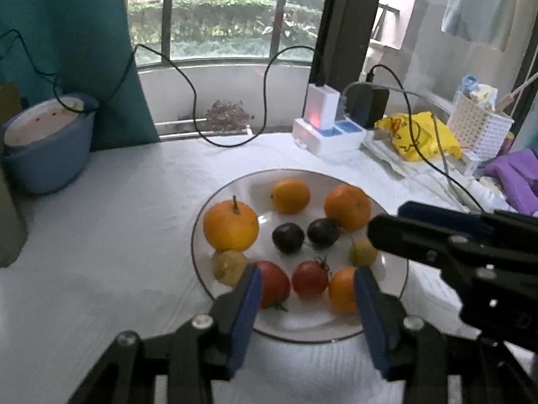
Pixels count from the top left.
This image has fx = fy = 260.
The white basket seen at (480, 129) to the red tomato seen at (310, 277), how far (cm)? I'd say 39.9 cm.
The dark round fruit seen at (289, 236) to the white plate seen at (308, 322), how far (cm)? I'd say 6.9 cm.
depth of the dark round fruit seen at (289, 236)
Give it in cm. About 20.9 cm from the camera.
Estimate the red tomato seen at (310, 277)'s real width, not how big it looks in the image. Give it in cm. 2.6 cm, roughly.
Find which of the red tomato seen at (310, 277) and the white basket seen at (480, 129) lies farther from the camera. My answer is the white basket.
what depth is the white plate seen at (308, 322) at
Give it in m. It's roughly 0.175 m from the lens.
